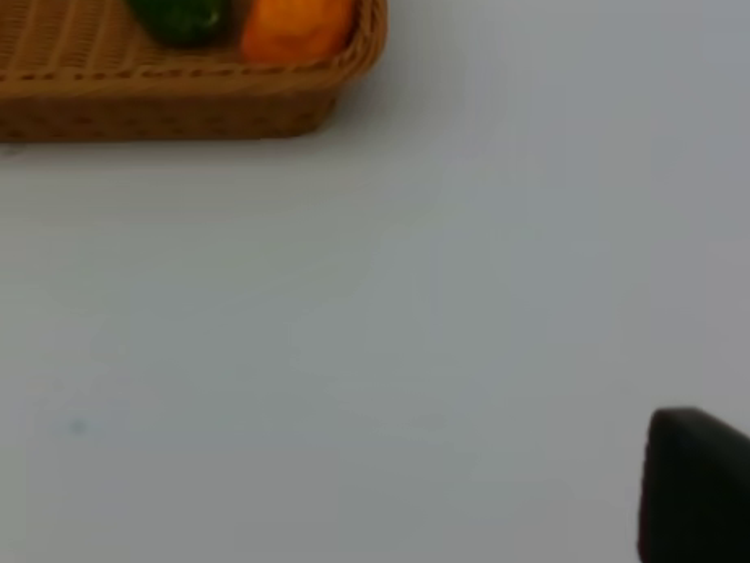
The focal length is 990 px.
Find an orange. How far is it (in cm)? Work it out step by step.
Pixel: (301, 17)
Opposite edges: (252, 6), (353, 6)
Apparent span = 353 − 252 = 101 px
Real span ≈ 5.3 cm
Depth = focal length × real span / apparent span = 990 × 5.3 / 101 = 52.0 cm
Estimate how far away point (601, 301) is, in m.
0.47
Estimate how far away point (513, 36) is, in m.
0.60
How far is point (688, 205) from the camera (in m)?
0.50
